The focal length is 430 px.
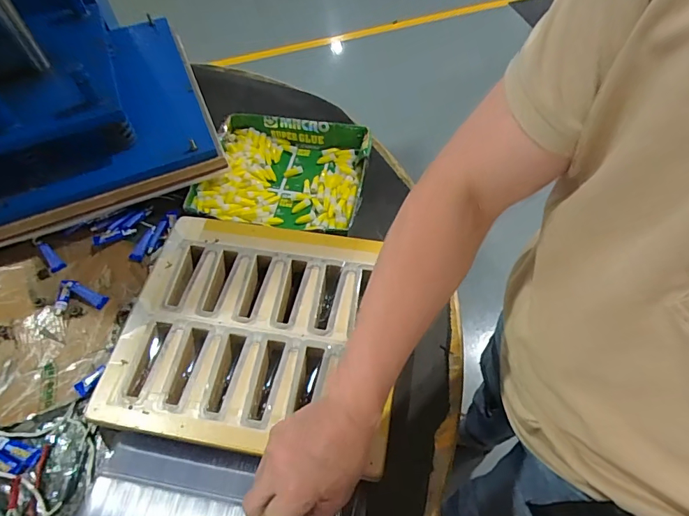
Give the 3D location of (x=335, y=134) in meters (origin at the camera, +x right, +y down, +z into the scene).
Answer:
(-0.016, -0.211, 0.731)

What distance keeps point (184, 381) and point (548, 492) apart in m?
0.458

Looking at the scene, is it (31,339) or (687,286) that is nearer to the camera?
(687,286)

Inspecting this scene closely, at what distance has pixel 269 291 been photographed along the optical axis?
1.847 ft

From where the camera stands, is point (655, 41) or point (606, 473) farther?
point (606, 473)

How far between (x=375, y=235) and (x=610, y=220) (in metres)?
0.419

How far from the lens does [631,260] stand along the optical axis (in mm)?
242

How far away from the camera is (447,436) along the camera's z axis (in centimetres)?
50.3

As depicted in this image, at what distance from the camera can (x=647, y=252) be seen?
230 mm

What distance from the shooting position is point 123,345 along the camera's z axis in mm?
525

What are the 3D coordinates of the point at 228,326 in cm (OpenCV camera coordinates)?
(-14.6, 8.6, 54.0)

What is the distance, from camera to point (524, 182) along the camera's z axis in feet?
1.037

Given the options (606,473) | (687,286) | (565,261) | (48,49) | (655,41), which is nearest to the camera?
(655,41)

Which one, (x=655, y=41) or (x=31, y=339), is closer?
(x=655, y=41)

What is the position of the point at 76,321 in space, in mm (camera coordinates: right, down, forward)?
(-363, 87, 583)

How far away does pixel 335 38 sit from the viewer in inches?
87.20

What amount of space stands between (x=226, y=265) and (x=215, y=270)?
18mm

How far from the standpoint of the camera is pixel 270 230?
2.011 ft

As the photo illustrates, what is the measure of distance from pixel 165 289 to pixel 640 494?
1.787ft

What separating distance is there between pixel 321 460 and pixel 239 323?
23.3cm

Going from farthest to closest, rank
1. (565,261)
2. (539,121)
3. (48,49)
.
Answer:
1. (48,49)
2. (565,261)
3. (539,121)

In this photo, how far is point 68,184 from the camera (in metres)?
0.625

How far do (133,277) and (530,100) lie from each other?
0.558 m
